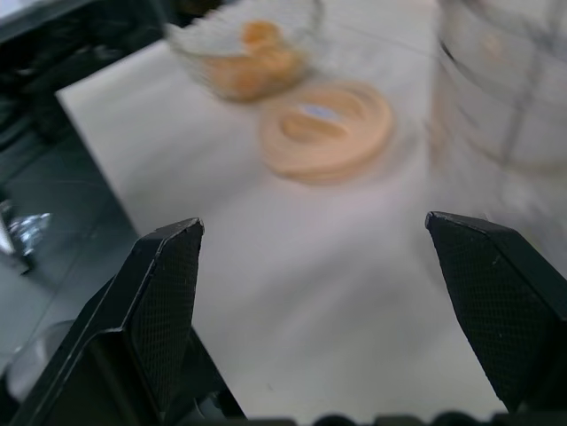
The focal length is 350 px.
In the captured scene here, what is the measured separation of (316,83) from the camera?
0.401 metres

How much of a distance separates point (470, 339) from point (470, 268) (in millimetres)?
17

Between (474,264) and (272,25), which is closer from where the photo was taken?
(474,264)

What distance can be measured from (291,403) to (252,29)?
41.3 centimetres

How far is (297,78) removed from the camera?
0.394m

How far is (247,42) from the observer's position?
434 mm

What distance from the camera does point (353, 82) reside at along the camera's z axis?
14.07 inches

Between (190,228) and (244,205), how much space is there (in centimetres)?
21.6

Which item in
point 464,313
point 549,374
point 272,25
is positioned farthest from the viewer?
point 272,25

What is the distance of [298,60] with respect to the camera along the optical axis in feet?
1.256

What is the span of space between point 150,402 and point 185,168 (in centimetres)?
31.3

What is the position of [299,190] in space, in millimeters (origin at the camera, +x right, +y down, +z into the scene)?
(17, -20, 304)

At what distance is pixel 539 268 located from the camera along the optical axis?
0.212 ft

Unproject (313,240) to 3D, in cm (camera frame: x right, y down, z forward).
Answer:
(2.6, 2.1, 26.8)

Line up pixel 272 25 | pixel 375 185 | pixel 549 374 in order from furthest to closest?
pixel 272 25
pixel 375 185
pixel 549 374

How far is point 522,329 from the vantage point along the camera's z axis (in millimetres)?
64

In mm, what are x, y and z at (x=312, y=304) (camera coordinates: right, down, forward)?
(22, 61, 236)

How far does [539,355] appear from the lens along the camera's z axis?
0.060m

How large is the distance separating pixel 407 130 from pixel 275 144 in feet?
0.400

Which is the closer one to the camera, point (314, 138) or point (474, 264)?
point (474, 264)

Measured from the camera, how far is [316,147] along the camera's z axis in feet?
1.053

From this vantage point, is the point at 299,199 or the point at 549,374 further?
the point at 299,199
